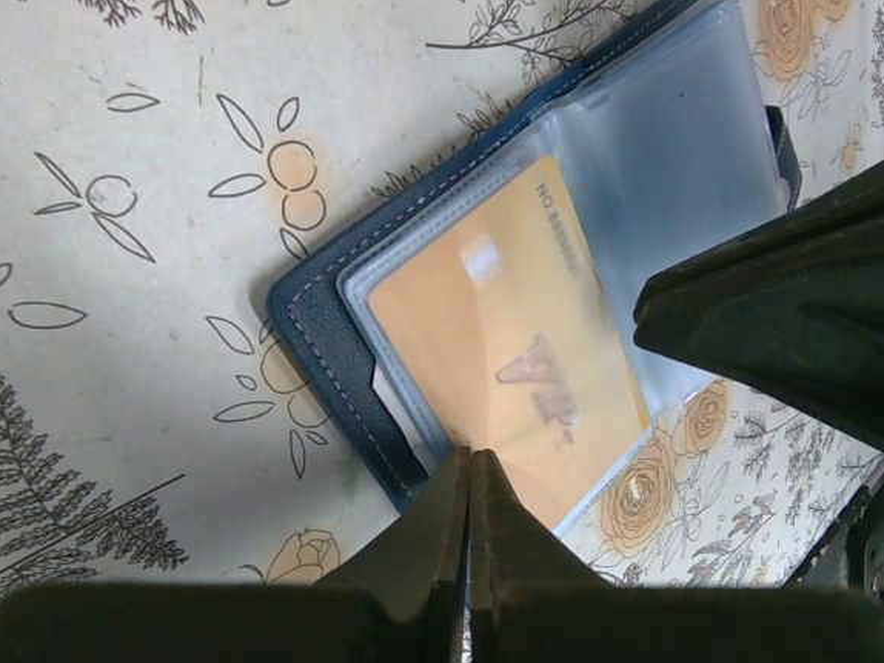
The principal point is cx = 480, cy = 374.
what's the x/y/z offset of the tan-orange card from the fingertips in cm? camera axes: x right, y up, z backward
(0.4, 3.3, 0.5)

